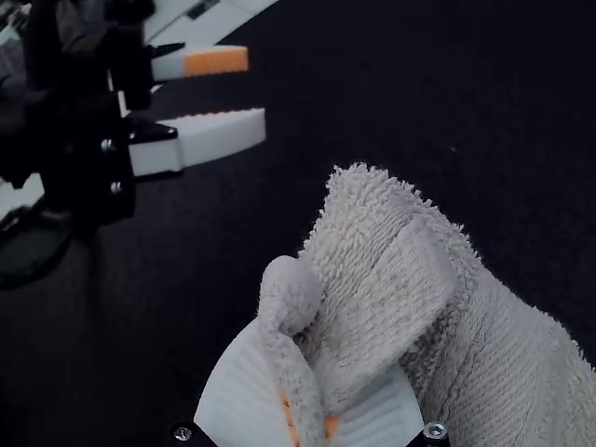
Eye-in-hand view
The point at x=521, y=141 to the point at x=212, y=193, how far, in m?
I get 0.216 metres.
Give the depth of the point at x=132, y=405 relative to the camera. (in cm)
The depth is 29.2 centimetres.
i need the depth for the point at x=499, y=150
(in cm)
27.4 centimetres.
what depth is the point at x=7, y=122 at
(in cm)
Somewhere near 20.1 centimetres.
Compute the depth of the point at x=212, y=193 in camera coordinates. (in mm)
367 millimetres or so.
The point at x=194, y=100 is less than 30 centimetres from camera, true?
No.
